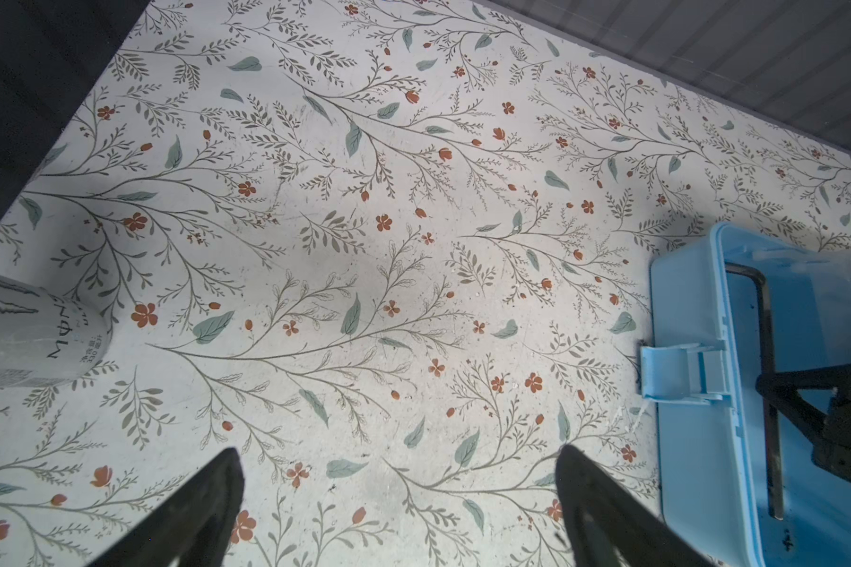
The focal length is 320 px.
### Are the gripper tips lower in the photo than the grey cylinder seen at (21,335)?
Yes.

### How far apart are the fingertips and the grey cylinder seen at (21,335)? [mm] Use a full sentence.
The grey cylinder seen at (21,335) sits 218mm from the gripper's fingertips.

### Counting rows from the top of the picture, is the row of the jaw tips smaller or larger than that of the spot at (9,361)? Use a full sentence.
The row number is larger for the jaw tips.

